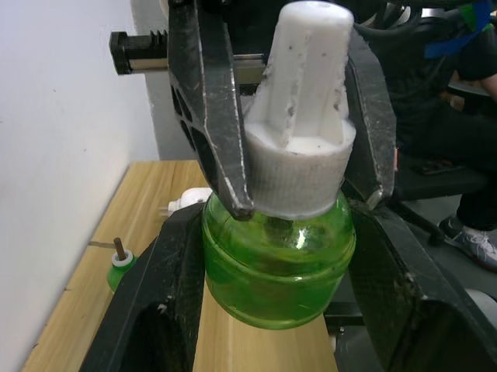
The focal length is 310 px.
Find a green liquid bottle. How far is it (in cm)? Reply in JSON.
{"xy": [275, 270], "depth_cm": 6.6}
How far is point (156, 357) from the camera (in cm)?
6.2
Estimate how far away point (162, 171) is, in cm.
53.5
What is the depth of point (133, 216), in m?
0.433
